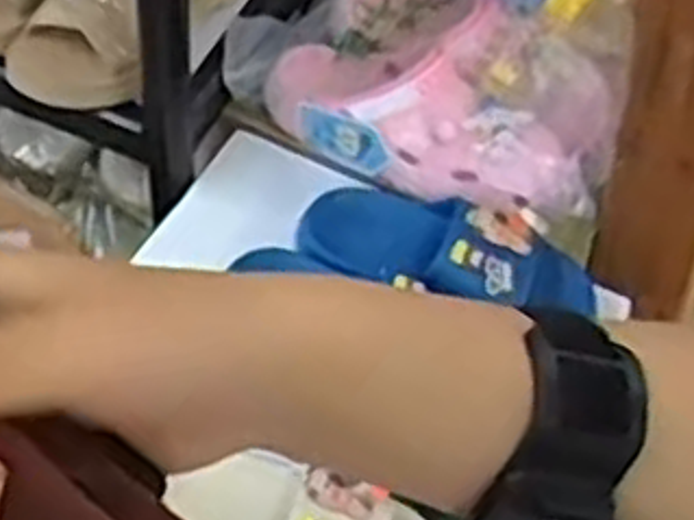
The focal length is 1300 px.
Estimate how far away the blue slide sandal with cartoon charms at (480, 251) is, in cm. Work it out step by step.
Edges: (293, 238), (625, 300)
Physical span ≈ 23.5 cm
Apparent span = √((625 − 293)² + (300 − 238)²) = 338 px
Distance = focal length × physical span ÷ apparent span = 1300 × 23.5 ÷ 338 = 90.4 cm
